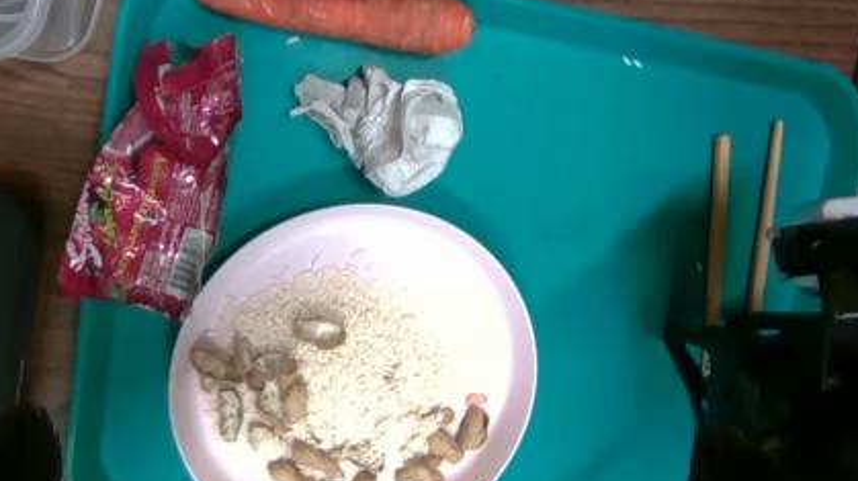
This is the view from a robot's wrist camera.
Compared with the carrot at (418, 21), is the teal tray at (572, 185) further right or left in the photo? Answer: right
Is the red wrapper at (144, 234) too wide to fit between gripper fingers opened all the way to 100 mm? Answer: no
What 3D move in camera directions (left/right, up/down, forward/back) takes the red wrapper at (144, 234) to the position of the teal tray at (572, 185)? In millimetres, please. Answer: 211 right, 24 up and 60 forward
